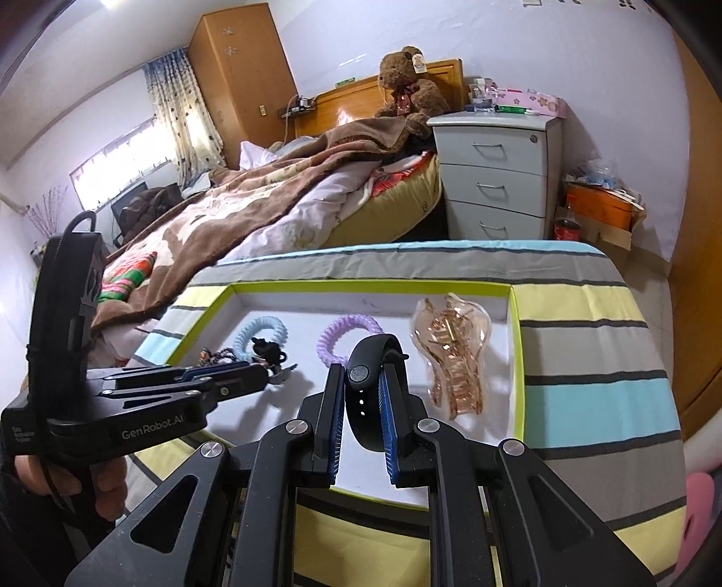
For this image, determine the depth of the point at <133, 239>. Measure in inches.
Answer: 52.8 in
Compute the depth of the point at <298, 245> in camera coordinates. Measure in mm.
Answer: 624 mm
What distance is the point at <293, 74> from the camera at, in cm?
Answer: 161.9 cm
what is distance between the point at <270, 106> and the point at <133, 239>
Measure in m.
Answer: 1.398 m
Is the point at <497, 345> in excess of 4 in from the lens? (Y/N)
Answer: Y
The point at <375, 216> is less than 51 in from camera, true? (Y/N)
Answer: Y
